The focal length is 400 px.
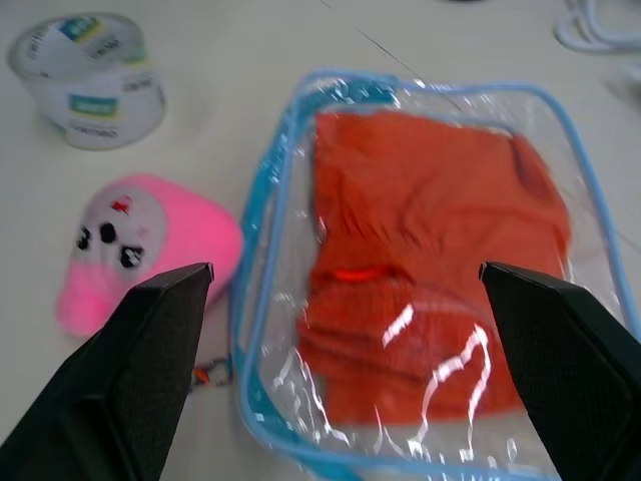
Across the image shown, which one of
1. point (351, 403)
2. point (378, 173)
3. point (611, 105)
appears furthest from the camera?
point (611, 105)

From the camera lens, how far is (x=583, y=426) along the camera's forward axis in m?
0.064

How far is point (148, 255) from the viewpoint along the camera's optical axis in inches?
7.16

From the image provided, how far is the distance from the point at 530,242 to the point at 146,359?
0.218m

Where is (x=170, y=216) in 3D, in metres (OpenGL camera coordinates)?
(-0.069, 0.011, -0.189)

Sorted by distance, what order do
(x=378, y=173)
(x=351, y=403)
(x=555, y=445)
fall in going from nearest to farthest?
1. (x=555, y=445)
2. (x=351, y=403)
3. (x=378, y=173)

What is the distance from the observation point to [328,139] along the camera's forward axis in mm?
276

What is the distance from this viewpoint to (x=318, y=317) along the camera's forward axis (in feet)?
0.679

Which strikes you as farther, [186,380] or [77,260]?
[77,260]

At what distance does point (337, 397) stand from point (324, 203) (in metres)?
0.113

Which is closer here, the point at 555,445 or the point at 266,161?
the point at 555,445

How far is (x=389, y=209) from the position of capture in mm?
239

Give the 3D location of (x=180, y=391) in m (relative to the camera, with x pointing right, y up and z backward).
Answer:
(-0.027, -0.031, -0.079)

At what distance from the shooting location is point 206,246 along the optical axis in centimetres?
19.3

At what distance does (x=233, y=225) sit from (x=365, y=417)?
11.6cm

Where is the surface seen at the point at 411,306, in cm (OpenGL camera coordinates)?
(4.9, -3.4, -20.1)

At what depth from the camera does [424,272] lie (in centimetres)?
21.1

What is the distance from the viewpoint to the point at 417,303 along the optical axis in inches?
7.95

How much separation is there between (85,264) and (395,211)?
0.170 m

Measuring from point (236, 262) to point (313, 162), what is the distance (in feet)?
0.338

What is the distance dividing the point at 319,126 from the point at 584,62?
284mm

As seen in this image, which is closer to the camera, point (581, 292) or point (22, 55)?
point (581, 292)

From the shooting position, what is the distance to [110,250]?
18.8 cm
